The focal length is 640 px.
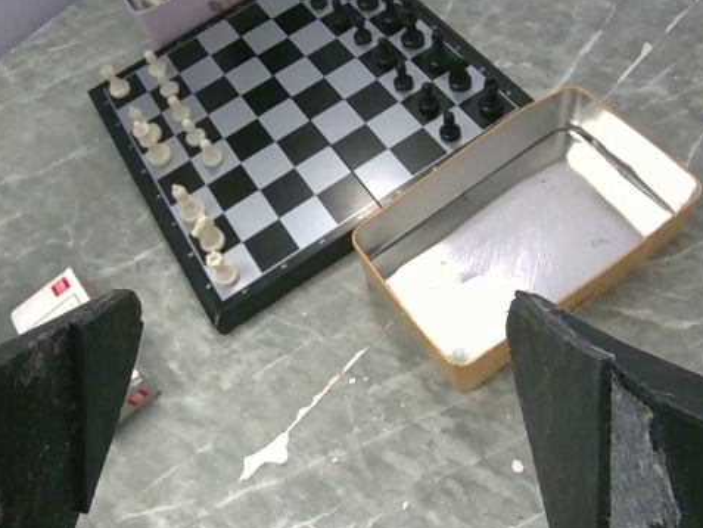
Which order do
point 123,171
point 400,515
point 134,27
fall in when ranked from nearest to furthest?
point 400,515 < point 123,171 < point 134,27

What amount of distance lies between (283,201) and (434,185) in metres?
0.113

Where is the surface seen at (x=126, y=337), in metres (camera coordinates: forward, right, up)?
(0.142, -0.050, -0.016)

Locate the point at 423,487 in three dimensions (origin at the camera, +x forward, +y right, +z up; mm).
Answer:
(380, 42, -129)

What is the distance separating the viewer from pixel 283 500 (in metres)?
0.391

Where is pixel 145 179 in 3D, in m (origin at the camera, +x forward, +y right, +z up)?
(0.504, -0.164, 0.068)

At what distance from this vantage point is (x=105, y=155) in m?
0.547

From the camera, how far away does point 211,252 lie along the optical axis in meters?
0.429

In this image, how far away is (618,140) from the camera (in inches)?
16.66

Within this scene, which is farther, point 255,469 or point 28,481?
point 255,469

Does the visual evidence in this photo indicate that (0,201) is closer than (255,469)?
No

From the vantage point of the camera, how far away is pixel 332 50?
528 mm

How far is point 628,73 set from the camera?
1.586 ft

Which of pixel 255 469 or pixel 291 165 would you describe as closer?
pixel 255 469

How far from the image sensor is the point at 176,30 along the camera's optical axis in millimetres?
571

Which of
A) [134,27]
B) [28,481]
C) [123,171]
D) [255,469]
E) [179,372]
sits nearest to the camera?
[28,481]

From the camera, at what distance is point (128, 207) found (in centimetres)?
51.6

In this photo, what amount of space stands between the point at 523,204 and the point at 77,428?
377mm

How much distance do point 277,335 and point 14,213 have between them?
0.271 meters

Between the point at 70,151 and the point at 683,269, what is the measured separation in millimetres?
495

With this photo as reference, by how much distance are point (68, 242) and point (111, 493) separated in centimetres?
20.5

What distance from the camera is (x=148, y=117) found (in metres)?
0.535

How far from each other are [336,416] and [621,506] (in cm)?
32.6
